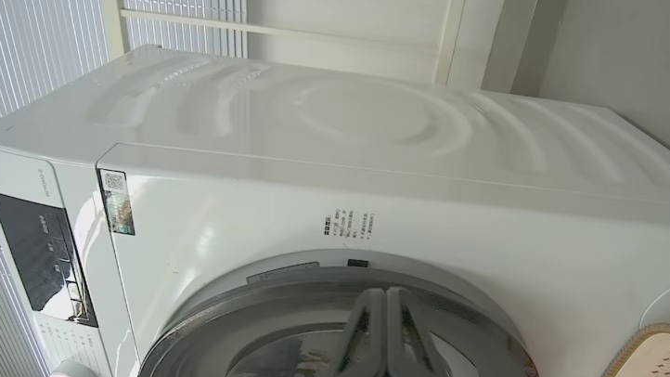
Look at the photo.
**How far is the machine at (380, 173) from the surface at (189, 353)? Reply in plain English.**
Measured in 3D, the distance from the machine at (380, 173) to the surface at (189, 353) is 273 millimeters.

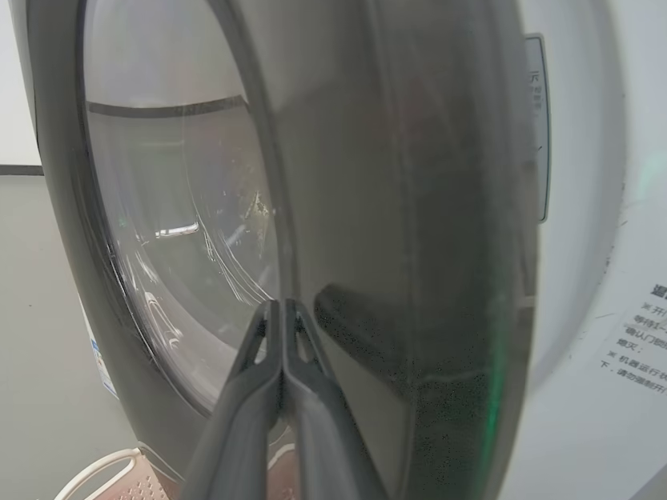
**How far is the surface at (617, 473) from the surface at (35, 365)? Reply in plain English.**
Measured in 3D, the distance from the surface at (617, 473) to the surface at (35, 365) is 824 millimeters.

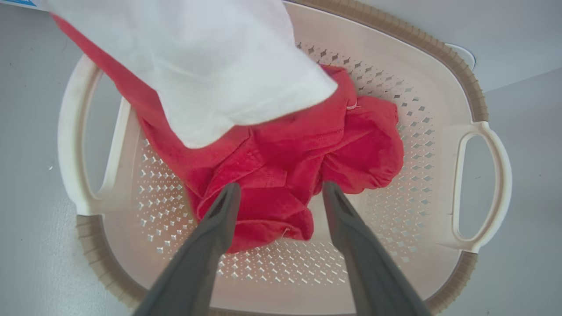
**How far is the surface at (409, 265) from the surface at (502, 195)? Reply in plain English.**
Measured in 3D, the distance from the surface at (409, 265) to the surface at (502, 195) is 92 millimeters.

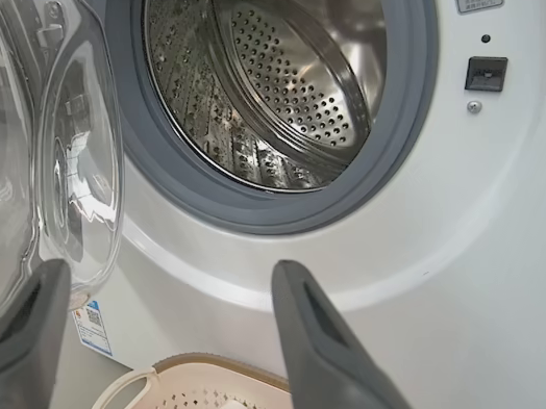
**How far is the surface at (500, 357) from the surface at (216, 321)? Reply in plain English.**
Measured in 3D, the distance from the surface at (500, 357) to the surface at (216, 321) is 268 millimeters.

